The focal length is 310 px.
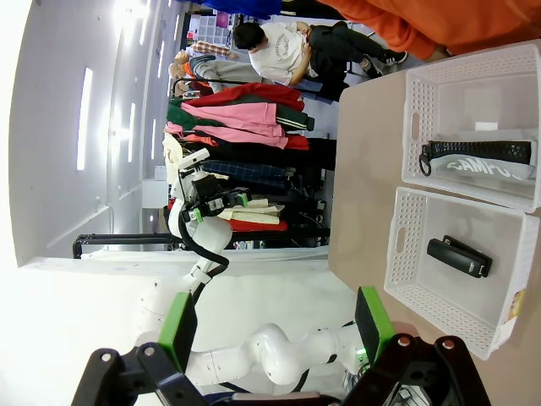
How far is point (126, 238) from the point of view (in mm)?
1950

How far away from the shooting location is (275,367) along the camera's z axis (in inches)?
30.74

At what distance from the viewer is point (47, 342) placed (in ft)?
5.203

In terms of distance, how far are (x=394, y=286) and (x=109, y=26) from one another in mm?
4108

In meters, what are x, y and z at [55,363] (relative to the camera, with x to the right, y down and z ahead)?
(-1.548, 1.114, 1.600)

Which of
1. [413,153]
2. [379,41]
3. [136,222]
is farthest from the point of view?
[136,222]

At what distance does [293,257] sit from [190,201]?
1725 millimetres

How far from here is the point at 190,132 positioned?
179.1 centimetres

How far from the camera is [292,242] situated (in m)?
2.720

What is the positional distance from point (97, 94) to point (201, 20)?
2636mm

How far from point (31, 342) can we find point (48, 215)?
1117 millimetres

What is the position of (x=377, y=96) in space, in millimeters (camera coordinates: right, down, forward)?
(272, -287, 724)

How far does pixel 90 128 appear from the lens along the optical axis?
2.978 m

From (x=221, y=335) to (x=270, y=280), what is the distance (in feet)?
1.655

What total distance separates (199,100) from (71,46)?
5.875 feet

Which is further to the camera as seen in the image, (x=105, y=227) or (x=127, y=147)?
(x=127, y=147)

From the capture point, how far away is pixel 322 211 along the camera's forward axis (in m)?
3.229

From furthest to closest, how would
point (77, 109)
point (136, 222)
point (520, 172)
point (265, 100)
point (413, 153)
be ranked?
1. point (136, 222)
2. point (77, 109)
3. point (265, 100)
4. point (413, 153)
5. point (520, 172)

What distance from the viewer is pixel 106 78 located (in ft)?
10.676

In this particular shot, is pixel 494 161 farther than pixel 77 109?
No

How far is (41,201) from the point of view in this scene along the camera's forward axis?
6.786 ft

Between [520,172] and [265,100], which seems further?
[265,100]

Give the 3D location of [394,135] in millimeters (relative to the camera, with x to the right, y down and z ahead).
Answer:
(288, -169, 670)
